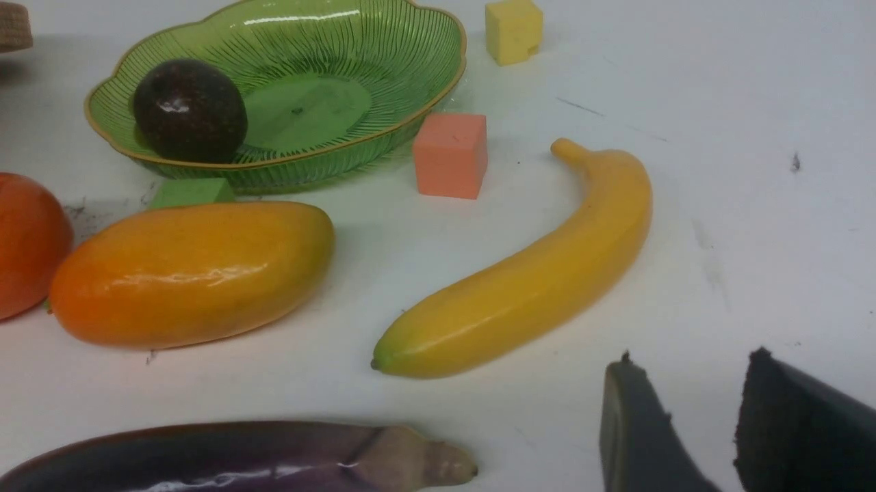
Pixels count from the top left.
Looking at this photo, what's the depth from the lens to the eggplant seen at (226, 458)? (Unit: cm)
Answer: around 21.0 cm
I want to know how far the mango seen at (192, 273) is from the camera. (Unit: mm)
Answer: around 259 mm
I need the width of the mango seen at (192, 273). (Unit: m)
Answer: around 0.062 m
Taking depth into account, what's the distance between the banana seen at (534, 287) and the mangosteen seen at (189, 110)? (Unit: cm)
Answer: around 22.8 cm
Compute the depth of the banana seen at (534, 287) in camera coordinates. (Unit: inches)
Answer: around 10.3 in
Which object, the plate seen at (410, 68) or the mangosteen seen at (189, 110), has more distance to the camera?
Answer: the plate
